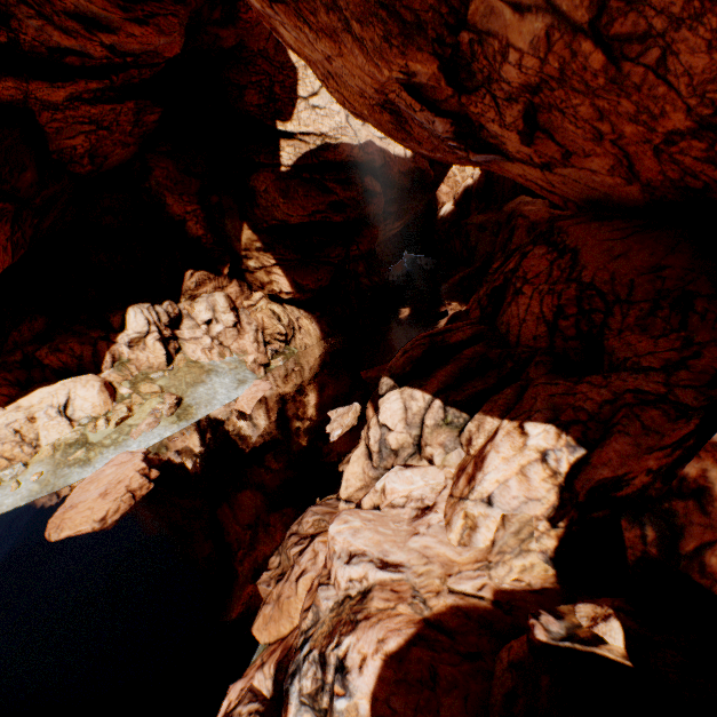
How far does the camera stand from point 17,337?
73.1 feet

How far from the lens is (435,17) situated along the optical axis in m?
8.09

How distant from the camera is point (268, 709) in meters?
8.10

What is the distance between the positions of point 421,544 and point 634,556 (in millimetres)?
3512

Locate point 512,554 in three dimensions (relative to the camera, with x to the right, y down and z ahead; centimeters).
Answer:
(265, 335, 629)

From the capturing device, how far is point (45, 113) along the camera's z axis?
17.8 metres

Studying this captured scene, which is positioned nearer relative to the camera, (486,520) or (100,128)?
(486,520)

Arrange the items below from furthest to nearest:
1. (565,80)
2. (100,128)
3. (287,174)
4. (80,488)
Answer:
1. (287,174)
2. (100,128)
3. (80,488)
4. (565,80)

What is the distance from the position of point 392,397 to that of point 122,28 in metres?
19.0

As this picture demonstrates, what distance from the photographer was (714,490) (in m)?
3.83

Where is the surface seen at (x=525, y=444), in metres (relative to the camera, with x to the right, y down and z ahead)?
(3.43, 1.76, 7.54)

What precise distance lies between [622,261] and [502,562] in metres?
7.13

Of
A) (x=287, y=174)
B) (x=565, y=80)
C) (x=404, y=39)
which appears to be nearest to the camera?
(x=565, y=80)

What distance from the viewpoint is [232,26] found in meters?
21.0

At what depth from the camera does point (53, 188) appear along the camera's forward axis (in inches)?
845

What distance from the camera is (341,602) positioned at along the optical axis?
6350 mm

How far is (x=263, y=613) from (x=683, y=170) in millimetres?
14888

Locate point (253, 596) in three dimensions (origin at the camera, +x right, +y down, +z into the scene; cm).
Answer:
(-335, 757, 1164)

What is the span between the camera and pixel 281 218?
26.5 m

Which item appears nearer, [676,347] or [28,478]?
[676,347]

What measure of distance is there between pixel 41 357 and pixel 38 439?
5238 mm

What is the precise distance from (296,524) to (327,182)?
23.5m
